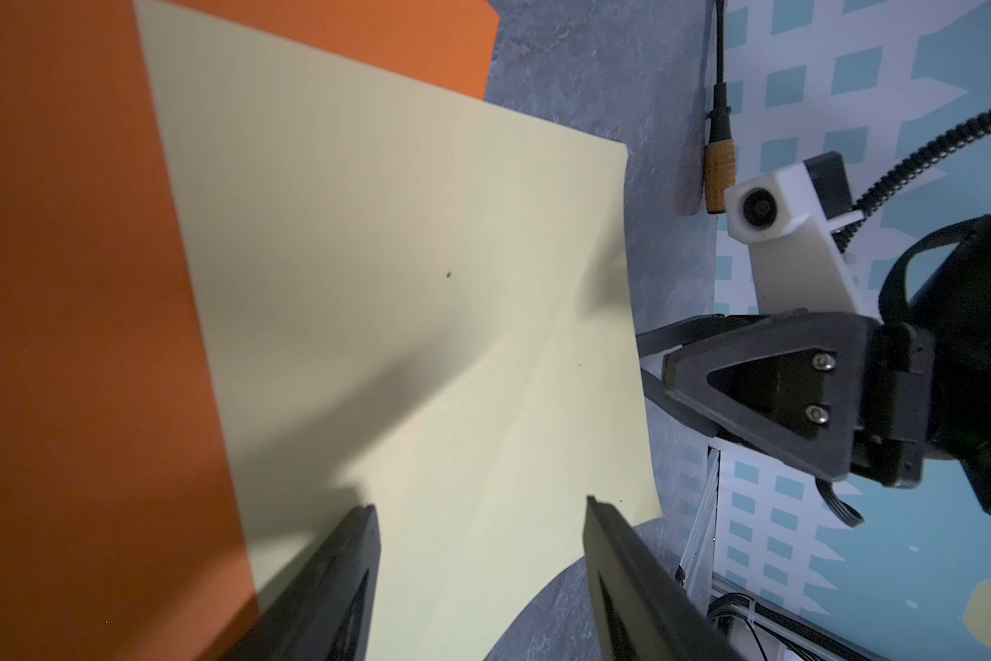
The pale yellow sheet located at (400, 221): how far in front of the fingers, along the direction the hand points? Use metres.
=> around 0.034 m
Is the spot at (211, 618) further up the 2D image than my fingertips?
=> no
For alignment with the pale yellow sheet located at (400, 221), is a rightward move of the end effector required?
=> no
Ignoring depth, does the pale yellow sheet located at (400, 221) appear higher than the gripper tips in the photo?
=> yes
